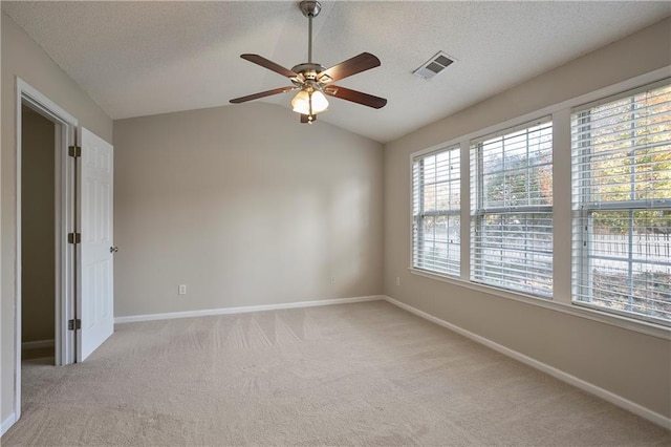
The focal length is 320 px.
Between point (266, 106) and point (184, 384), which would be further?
point (266, 106)

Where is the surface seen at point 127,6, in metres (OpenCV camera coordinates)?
(-1.31, -1.37, 2.02)

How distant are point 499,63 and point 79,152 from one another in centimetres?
374

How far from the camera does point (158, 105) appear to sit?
148 inches

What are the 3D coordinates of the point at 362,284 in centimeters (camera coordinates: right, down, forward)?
(43, 98, 511)

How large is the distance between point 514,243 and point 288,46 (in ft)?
9.18

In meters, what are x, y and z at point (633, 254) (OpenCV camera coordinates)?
(2.03, 0.21, 2.18)

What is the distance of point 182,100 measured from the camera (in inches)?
148

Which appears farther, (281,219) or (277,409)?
(281,219)

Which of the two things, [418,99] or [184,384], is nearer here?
[184,384]

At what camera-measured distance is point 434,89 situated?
10.7 feet

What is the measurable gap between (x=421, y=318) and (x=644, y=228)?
2546 mm

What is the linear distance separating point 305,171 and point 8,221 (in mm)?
3301

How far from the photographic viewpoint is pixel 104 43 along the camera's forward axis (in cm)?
235

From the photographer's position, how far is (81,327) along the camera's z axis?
2.88 metres

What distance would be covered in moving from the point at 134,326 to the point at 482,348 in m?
3.90

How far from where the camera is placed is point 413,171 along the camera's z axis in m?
4.50

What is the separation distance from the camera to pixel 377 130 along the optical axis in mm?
4707

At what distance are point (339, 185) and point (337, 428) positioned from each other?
3.53 m

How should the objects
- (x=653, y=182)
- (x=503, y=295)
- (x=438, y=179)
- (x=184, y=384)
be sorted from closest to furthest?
(x=653, y=182), (x=184, y=384), (x=503, y=295), (x=438, y=179)

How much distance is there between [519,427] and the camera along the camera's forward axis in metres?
1.96

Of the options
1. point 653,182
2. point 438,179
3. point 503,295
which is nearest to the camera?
point 653,182

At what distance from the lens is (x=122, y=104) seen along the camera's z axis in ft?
11.5
